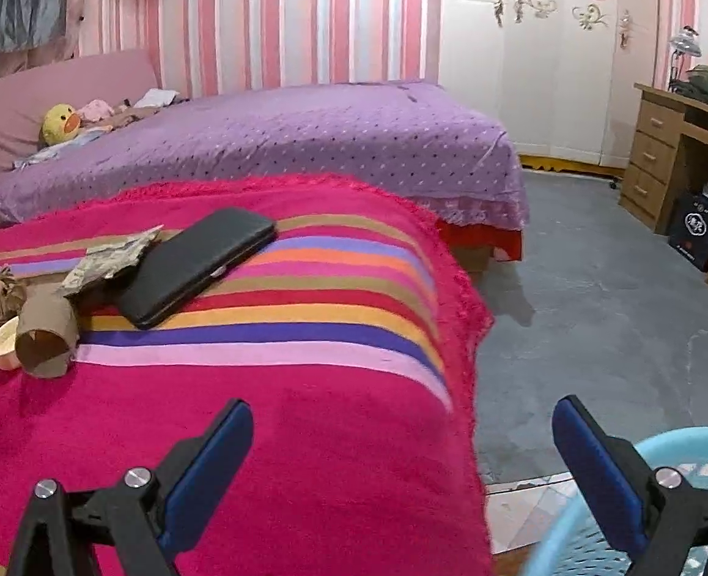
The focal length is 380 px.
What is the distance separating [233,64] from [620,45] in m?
2.799

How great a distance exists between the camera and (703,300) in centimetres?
98.8

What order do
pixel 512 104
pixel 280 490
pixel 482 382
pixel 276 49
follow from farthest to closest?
1. pixel 276 49
2. pixel 512 104
3. pixel 482 382
4. pixel 280 490

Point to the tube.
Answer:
[49,336]

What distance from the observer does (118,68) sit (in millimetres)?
2003

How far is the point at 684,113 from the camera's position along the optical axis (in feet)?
3.573

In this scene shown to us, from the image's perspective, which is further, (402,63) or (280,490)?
(402,63)

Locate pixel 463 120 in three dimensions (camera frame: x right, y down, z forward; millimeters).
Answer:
(285, -452, 914)

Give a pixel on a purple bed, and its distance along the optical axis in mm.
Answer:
(277, 144), 907 mm

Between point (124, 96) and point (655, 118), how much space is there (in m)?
3.330

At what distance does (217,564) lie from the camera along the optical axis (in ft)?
0.383

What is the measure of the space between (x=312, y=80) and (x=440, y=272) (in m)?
2.671

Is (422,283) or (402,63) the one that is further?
(402,63)

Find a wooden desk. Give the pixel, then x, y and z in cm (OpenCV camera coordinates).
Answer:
(705,163), at (169.1, -63.2, 116.2)

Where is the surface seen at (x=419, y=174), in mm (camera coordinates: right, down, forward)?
(163, -289, 922)

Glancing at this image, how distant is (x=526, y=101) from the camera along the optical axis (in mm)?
1971

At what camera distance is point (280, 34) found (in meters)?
2.328

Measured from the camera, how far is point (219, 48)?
7.796 feet

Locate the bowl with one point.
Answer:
(5, 343)

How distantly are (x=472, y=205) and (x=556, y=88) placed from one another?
5.550 feet

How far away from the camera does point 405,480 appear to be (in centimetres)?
15.7
